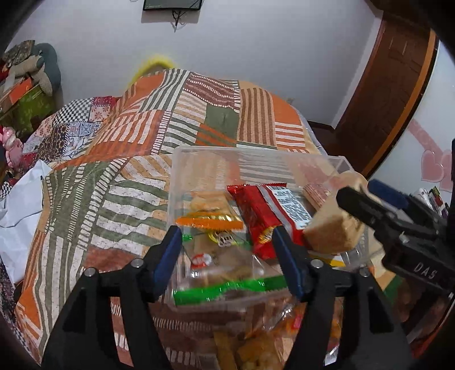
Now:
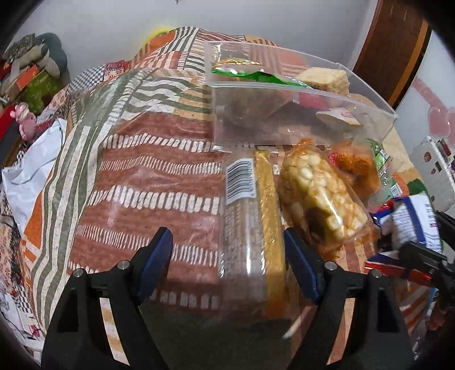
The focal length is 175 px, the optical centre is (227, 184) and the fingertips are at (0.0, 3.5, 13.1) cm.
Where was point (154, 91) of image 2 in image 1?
[122, 207]
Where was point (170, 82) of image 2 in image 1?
[139, 193]
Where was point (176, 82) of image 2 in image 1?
[146, 193]
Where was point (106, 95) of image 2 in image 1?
[73, 199]
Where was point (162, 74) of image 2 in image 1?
[133, 169]
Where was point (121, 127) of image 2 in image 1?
[93, 260]
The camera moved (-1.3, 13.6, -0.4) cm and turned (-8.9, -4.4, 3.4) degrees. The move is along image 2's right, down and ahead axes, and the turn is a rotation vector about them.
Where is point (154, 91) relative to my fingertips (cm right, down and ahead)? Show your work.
Match in image 1: (122, 207)
Lens distortion: too large to triangulate
Estimated depth ~ 20.5 cm
Right of the camera ~ -10.2 cm
Down from the camera ~ -12.9 cm
From the fingertips = (right, down, depth) - fingertips = (-10.2, -12.9, 20.5) - (0.0, 3.5, 13.1) = (-10.2, -16.4, 7.4) cm
If I closed now, would that point be between the fingertips? no
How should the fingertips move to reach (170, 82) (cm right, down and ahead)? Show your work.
Match in image 1: (139, 193)
Lens distortion: too large to triangulate
Estimated depth ~ 21.8 cm
Right of the camera ~ -8.5 cm
Down from the camera ~ -15.1 cm
From the fingertips = (right, down, depth) - fingertips = (-8.5, -15.1, 21.8) - (0.0, 3.5, 13.1) = (-8.5, -18.6, 8.7) cm
If I closed now, would that point be between the fingertips? no
